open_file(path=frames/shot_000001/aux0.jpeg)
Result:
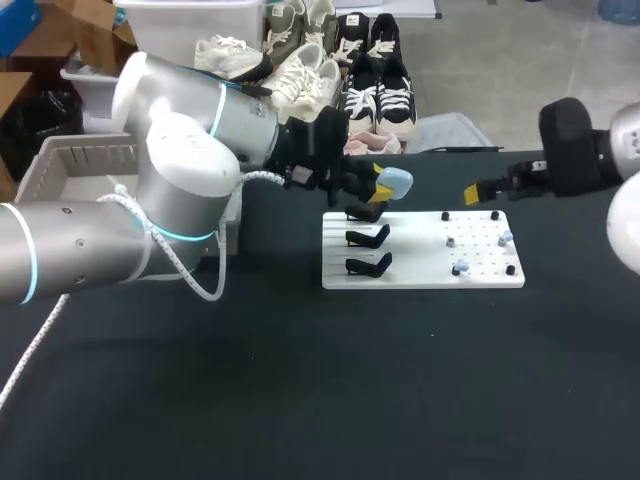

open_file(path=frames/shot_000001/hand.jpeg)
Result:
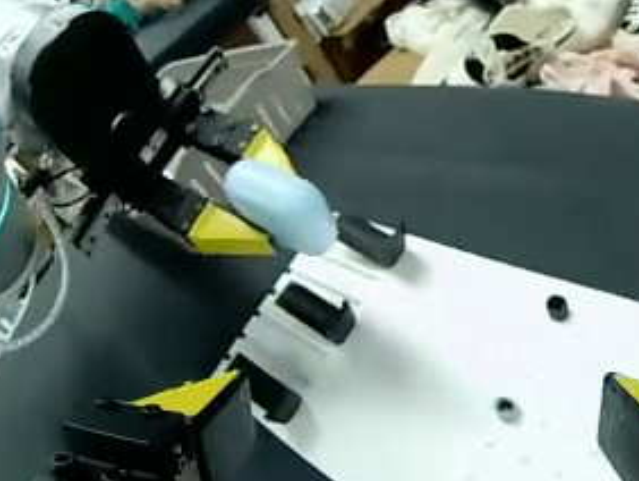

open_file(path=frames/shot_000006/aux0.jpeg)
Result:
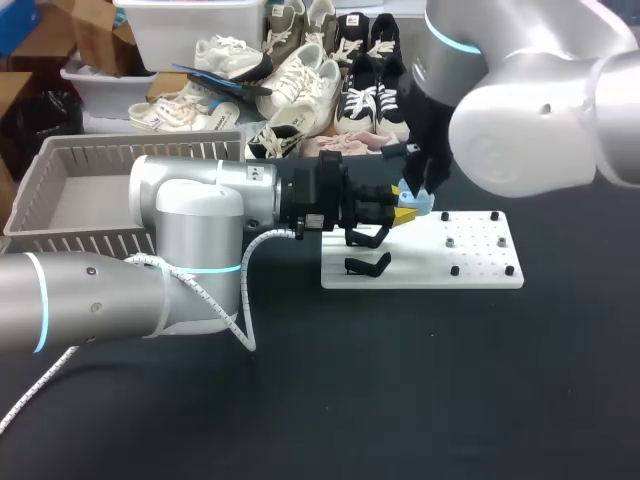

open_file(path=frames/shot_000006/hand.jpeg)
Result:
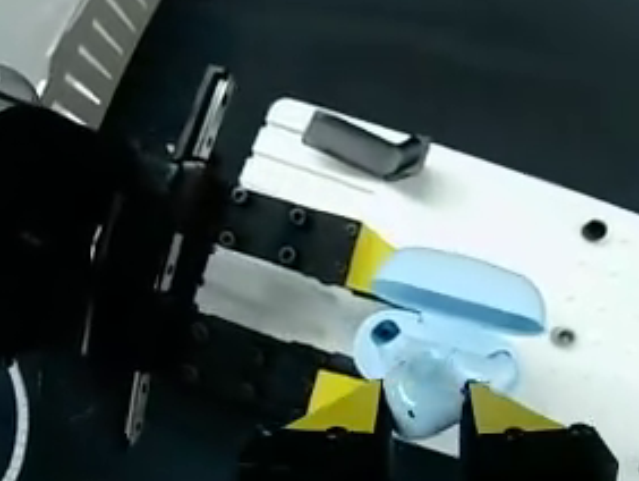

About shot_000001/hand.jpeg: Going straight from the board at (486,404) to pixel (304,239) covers 4.9 inches.
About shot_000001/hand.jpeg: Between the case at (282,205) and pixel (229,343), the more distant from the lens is pixel (229,343).
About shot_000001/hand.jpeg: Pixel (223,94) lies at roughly 25.6 inches from the camera.
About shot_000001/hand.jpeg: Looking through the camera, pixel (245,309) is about 14.9 inches away.
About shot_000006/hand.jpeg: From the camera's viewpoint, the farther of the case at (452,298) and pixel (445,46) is pixel (445,46).
